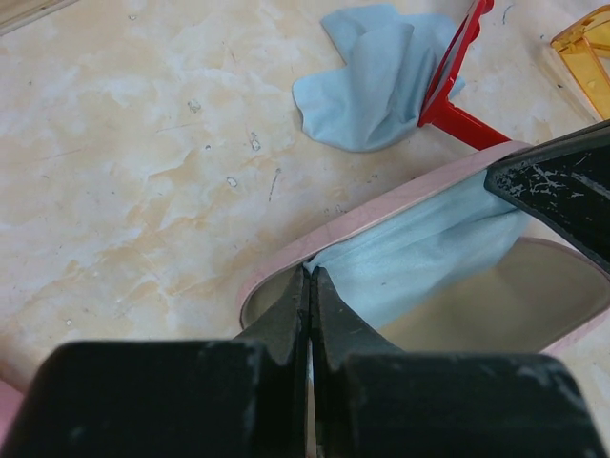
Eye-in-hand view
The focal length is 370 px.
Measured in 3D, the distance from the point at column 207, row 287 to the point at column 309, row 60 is five inches.
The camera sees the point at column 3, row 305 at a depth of seven inches.
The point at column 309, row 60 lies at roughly eight inches from the camera.
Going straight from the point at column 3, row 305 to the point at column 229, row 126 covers five inches.
